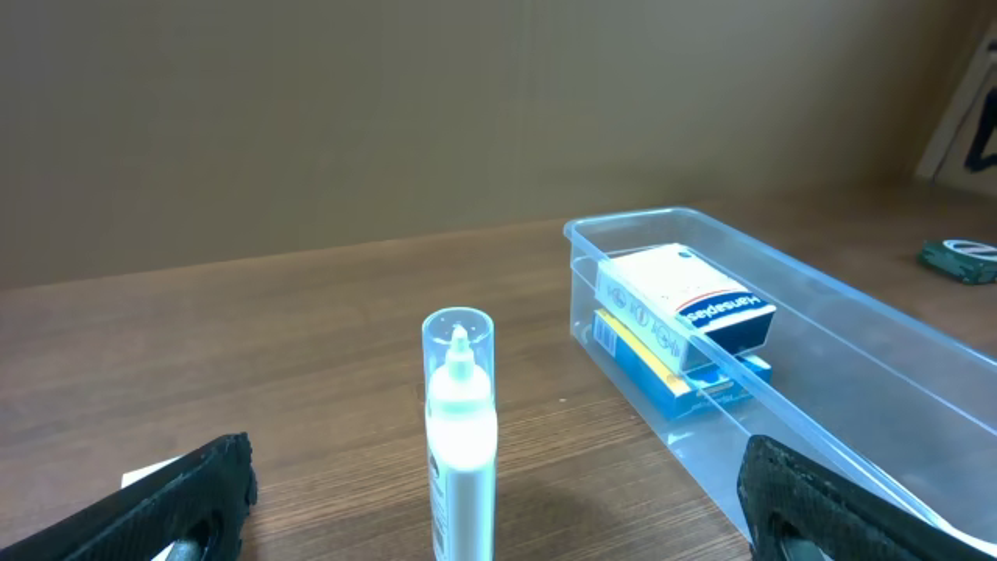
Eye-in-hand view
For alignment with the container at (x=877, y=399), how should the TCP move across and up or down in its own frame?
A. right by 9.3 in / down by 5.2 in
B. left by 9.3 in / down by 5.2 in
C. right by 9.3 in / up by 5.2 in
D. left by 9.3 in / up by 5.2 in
A
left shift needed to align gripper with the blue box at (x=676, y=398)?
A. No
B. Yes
A
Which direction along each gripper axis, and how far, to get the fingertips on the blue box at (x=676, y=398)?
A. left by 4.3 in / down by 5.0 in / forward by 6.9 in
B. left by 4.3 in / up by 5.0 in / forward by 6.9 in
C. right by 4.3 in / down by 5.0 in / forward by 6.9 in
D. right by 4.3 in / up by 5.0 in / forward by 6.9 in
C
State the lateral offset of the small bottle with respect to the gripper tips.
left by 0.6 in
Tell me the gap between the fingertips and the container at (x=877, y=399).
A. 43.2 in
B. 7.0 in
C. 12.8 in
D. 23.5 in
C
